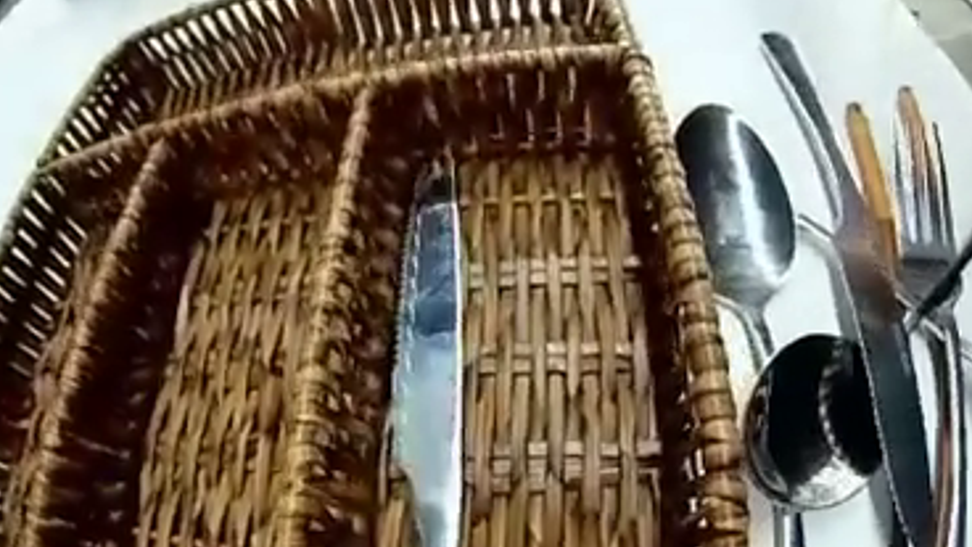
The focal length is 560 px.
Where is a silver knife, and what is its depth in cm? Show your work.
Pixel: (429, 297)
Edge pixels: (392, 420), (460, 420)
Size in the image = 460 - 392 = 68 px
Real size ≈ 1.8 cm
Depth = focal length × real size / size in the image = 560 × 1.8 / 68 = 14.8 cm
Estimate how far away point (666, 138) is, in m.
0.124
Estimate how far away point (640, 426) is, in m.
0.138
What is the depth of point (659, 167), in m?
0.122
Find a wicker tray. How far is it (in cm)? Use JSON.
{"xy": [154, 455], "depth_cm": 16.4}
